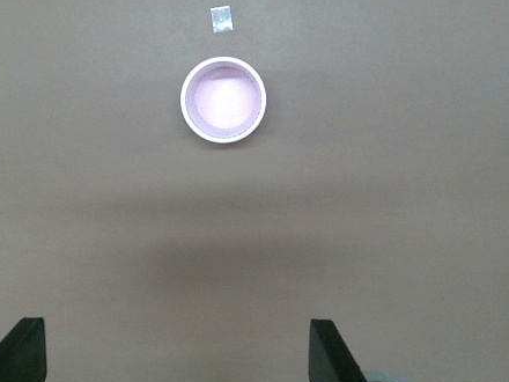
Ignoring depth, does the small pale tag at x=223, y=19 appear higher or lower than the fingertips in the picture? In the picture, the small pale tag at x=223, y=19 appears higher than the fingertips.
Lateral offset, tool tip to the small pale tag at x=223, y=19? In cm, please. My estimate is 3.0 cm to the right.
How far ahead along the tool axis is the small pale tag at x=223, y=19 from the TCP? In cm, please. About 39.8 cm along the axis.
